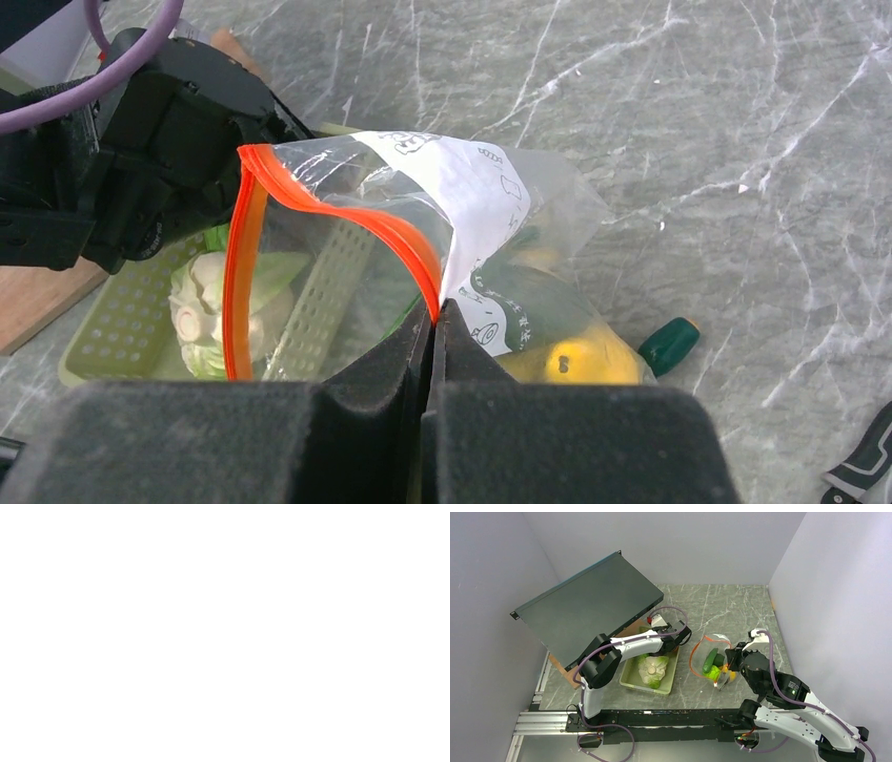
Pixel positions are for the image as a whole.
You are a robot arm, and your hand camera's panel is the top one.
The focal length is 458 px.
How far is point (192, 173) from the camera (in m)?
0.233
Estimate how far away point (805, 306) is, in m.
0.346
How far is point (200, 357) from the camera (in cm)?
38.9
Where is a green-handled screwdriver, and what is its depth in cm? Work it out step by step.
Position in the image: (669, 344)
Edge pixels: (656, 330), (682, 359)
Size in the image = sqrt((682 - 656)^2 + (359 - 330)^2) = 39 px
Real size ≈ 2.8 cm
Distance = focal length * real size / size in the image = 458 * 2.8 / 39 = 32.9 cm
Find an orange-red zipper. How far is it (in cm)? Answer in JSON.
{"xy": [247, 254], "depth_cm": 19.7}
